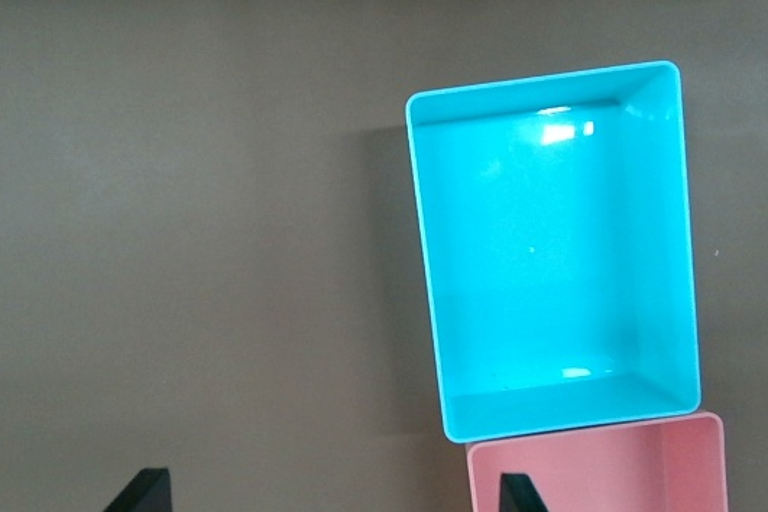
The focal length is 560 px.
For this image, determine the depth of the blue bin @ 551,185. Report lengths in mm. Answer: Around 584 mm.
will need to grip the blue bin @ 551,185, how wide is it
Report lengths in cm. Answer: Around 24.9 cm.
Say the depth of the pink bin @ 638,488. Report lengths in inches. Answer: Around 24.3 in.
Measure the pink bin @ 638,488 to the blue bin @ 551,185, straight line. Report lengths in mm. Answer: Around 348 mm.
